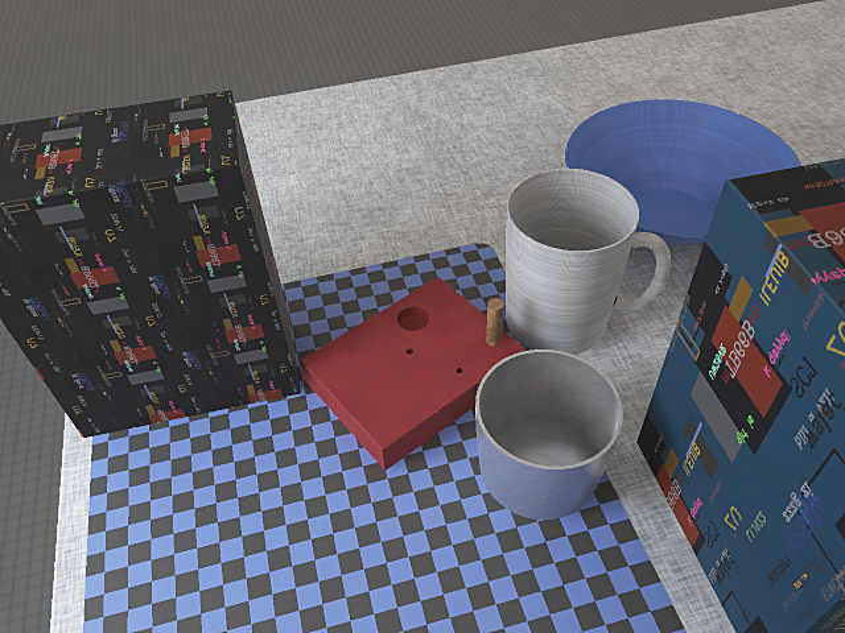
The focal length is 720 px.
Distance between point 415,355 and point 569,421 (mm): 118mm
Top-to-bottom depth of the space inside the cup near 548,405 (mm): 66mm
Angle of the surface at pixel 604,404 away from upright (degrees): 3°
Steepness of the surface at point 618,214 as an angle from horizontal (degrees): 88°
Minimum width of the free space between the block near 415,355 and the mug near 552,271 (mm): 16mm
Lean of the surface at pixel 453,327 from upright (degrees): 90°
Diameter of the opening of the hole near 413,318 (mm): 25mm
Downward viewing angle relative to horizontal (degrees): 48°
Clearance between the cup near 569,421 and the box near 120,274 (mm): 136mm
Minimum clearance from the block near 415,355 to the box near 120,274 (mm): 5mm
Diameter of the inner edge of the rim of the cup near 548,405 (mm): 84mm
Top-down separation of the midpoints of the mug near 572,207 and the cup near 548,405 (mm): 137mm
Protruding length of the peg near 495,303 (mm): 39mm
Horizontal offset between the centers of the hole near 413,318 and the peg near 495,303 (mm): 64mm
